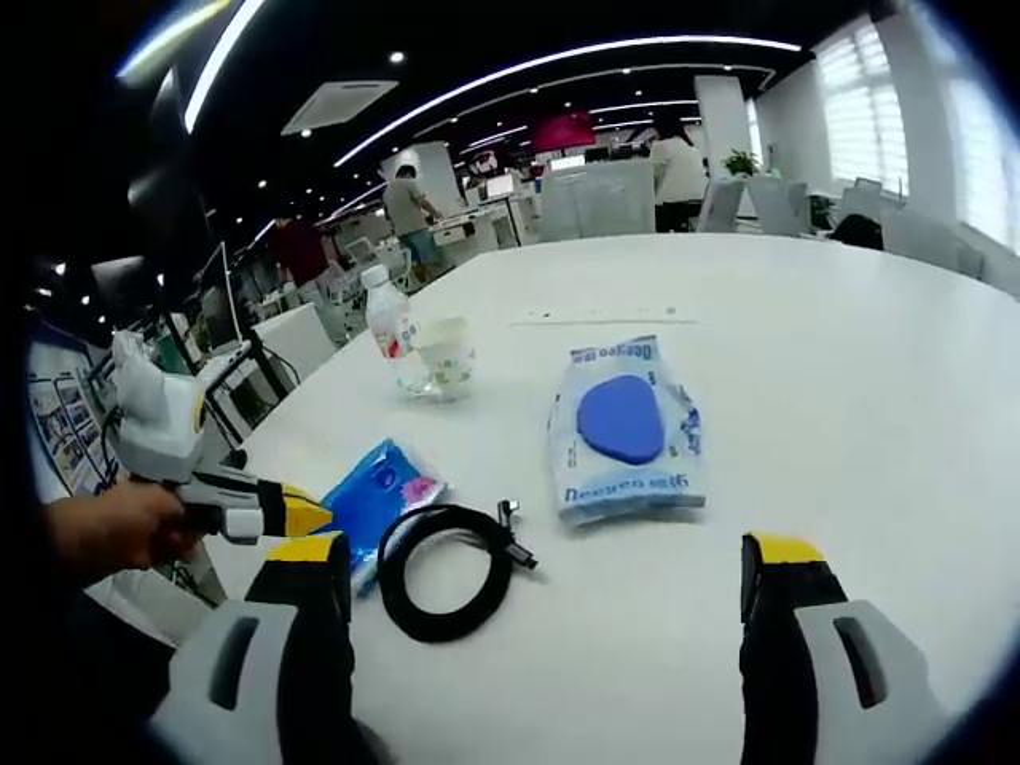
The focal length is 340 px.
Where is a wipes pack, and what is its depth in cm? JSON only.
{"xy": [625, 426], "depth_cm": 32.8}
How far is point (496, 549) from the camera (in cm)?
25.0
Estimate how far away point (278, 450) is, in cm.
48.6
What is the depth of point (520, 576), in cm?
23.8
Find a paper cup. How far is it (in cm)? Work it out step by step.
Position in the image: (443, 346)
Endpoints: (426, 365), (474, 352)
Size in the image = sqrt((474 - 426)^2 + (365 - 352)^2) = 50 px
True size ≈ 6.9 cm
Depth = focal length * true size / size in the image = 340 * 6.9 / 50 = 46.9 cm
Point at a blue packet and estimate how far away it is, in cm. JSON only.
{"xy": [388, 485], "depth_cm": 30.5}
